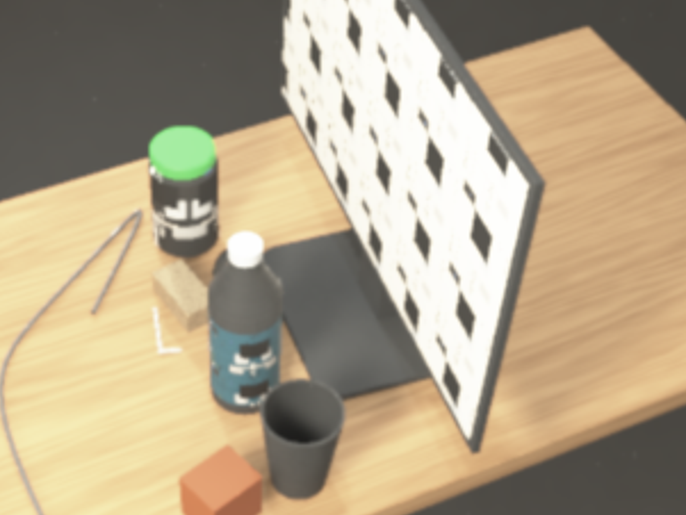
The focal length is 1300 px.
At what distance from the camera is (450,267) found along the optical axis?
3.613ft

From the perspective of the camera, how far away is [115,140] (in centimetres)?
274.1

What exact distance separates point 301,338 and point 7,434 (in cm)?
31.2

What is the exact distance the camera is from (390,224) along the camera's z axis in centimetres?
121.9

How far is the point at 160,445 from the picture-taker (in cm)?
123.8

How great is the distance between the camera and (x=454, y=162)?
104.5 cm

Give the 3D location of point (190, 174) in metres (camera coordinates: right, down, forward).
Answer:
(-0.155, -0.085, 1.324)

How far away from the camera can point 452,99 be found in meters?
1.022

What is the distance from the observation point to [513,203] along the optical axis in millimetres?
957

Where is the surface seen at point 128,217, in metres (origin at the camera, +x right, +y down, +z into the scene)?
(-0.239, -0.045, 1.445)

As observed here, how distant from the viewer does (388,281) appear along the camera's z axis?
126.0 centimetres

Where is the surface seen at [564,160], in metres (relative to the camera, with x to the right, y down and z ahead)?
(0.256, -0.111, 1.558)

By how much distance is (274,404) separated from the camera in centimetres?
117.7
